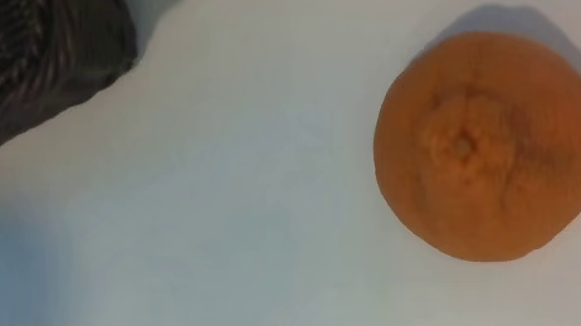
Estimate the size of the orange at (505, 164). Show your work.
Real size ≈ 9.5 cm
Endpoints: (411, 63), (564, 227)
Size in the image = sqrt((564 - 411)^2 + (227 - 63)^2) = 224 px
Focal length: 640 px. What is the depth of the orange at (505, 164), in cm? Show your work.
Depth = focal length * real size / size in the image = 640 * 9.5 / 224 = 27.1 cm
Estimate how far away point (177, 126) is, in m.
0.371
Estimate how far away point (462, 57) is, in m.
0.269
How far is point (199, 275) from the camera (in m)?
0.376
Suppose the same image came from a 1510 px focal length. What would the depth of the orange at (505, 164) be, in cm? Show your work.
Depth = focal length * real size / size in the image = 1510 * 9.5 / 224 = 64.0 cm
